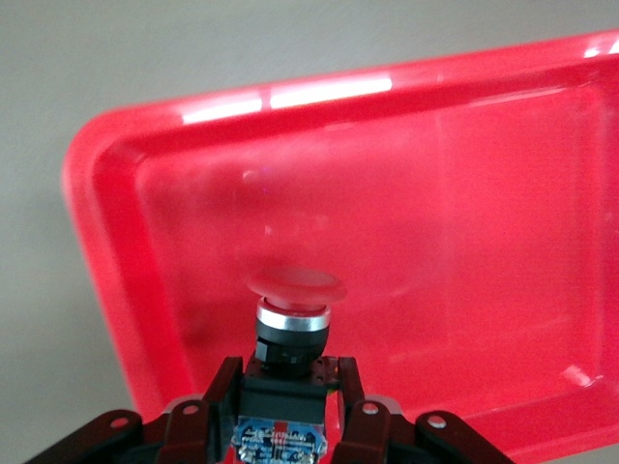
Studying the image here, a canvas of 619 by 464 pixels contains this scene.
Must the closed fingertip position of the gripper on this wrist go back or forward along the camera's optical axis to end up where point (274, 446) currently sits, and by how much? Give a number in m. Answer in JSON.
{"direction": "back", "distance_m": 0.027}

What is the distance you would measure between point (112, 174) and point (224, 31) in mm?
95

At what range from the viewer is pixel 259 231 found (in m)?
0.222

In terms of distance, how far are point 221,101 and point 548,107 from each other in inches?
7.69

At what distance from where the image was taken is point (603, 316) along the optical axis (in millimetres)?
263

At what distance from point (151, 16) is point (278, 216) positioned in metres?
0.123

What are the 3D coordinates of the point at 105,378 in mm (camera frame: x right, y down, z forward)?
(-128, 88, 230)

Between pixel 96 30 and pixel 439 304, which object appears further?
pixel 439 304

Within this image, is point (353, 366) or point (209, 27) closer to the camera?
point (353, 366)

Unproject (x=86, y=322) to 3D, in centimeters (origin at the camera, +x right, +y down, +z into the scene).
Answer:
(-13.4, 5.1, 22.1)

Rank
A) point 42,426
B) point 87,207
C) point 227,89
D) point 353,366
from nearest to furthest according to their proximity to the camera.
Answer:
point 353,366, point 87,207, point 227,89, point 42,426

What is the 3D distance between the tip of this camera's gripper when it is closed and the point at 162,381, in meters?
0.094

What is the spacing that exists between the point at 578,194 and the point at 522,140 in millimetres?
56

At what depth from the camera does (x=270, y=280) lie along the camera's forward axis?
0.151m

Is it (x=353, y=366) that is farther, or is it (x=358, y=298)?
(x=358, y=298)

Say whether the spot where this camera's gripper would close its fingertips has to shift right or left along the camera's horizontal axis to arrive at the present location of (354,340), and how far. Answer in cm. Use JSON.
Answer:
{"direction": "right", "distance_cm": 3.8}

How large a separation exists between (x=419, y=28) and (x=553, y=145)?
4.40 inches

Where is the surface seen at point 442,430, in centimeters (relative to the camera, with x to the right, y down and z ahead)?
(3.6, 5.4, 10.3)

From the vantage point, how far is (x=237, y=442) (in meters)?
0.136

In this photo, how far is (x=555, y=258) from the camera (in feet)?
0.824

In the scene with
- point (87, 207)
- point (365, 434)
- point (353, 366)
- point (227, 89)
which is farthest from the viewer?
point (227, 89)

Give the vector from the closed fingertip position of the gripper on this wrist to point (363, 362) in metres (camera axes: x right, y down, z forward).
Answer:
(0.044, 0.022, 0.085)

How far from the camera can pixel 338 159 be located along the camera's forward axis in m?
0.219

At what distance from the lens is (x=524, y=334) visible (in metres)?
0.261

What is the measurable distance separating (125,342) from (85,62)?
0.149 metres

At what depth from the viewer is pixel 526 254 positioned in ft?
0.812

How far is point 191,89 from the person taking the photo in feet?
0.661
